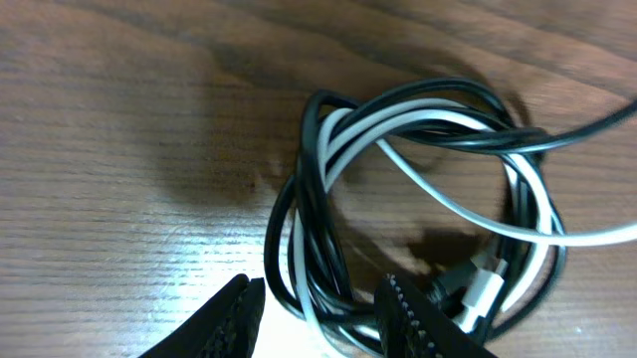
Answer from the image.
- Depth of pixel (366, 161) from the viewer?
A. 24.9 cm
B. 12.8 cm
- B
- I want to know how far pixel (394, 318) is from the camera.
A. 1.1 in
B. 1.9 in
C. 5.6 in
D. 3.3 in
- D
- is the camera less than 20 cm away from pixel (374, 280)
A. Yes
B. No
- A
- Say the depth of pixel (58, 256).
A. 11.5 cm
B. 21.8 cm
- A
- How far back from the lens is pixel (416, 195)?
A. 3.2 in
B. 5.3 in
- B
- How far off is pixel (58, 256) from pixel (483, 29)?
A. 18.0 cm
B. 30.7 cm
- A
